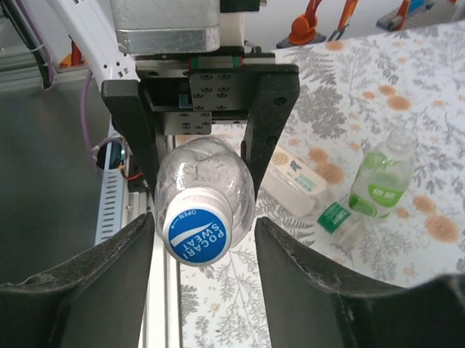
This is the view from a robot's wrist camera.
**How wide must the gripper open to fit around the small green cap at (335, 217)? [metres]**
0.027 m.

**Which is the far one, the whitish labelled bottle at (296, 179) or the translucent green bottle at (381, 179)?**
The whitish labelled bottle.

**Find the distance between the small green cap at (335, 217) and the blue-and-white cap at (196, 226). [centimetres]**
35.5 cm.

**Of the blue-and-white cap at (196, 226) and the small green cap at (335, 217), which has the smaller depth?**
The blue-and-white cap.

